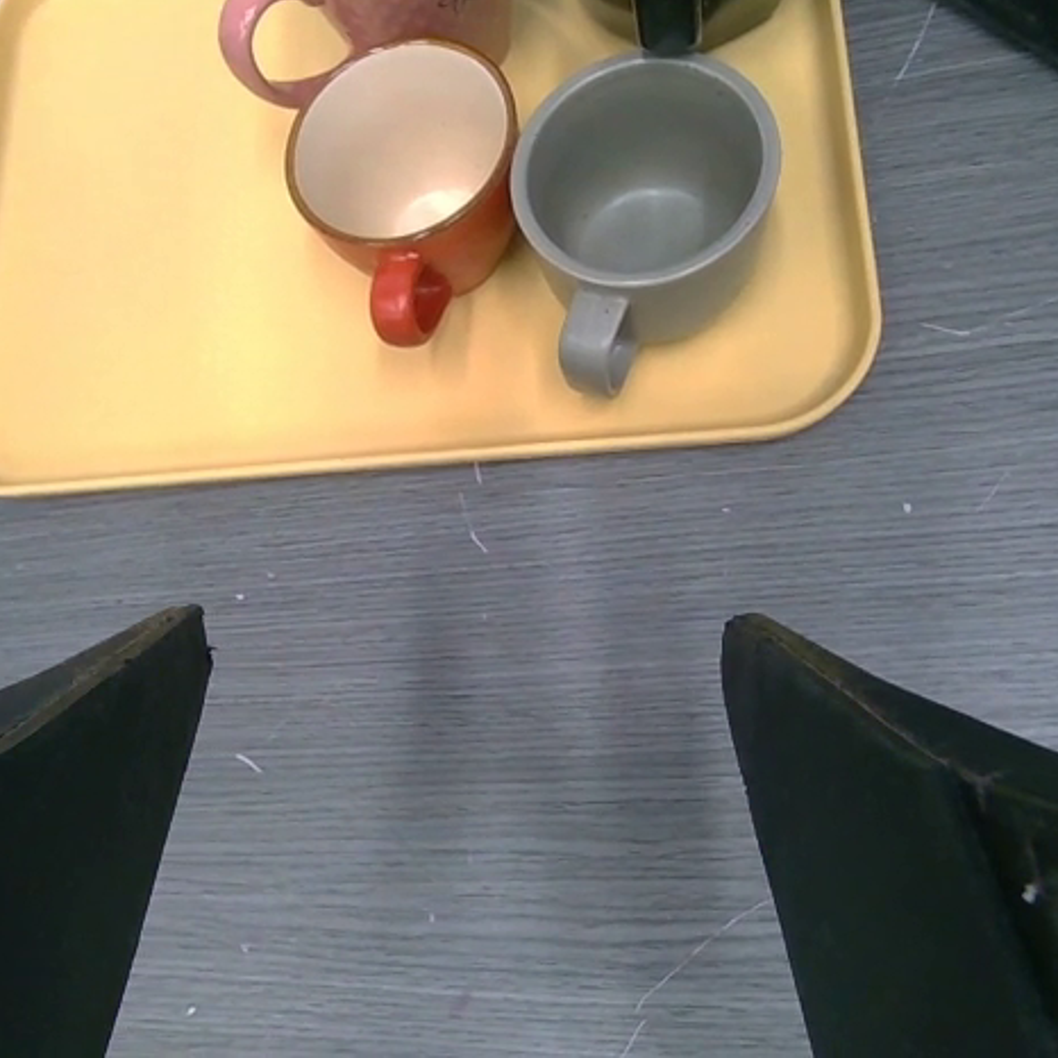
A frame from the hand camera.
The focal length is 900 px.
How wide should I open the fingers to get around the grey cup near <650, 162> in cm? around 6.0 cm
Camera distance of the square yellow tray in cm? around 30.7 cm
